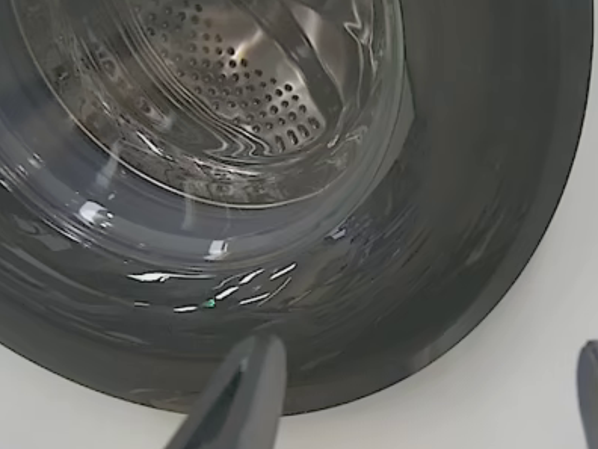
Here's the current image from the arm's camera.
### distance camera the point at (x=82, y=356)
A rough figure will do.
509 mm

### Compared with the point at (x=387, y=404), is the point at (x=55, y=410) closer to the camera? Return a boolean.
false

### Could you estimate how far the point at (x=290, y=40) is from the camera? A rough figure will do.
448 mm

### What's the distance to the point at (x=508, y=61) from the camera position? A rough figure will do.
333 mm

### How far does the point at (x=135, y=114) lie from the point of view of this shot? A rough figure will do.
502 mm

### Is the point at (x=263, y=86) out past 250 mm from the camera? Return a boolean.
true

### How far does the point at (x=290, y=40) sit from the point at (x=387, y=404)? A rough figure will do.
246 mm

